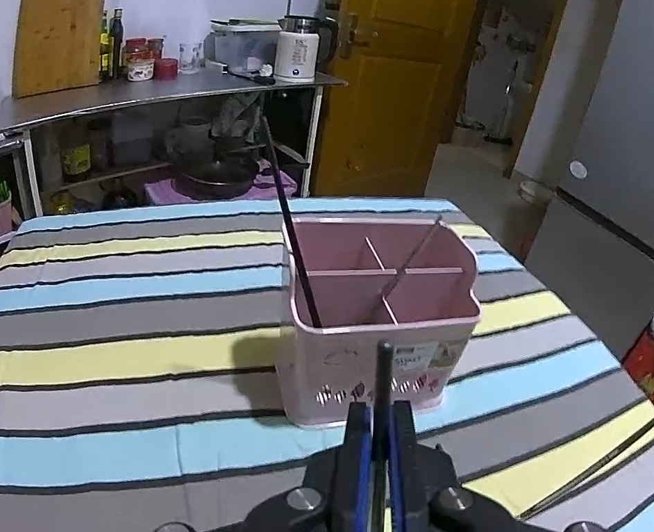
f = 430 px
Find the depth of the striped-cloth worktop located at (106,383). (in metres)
Somewhere near 0.337 metres.
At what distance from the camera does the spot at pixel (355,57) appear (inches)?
Roughly 62.4 inches.
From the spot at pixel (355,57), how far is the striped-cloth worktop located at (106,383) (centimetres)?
About 159.3 centimetres, straight-line.
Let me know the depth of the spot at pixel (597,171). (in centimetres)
It's 107.8 centimetres away.
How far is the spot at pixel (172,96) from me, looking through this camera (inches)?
That's 44.3 inches.
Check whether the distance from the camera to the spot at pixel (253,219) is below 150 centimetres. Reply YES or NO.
YES
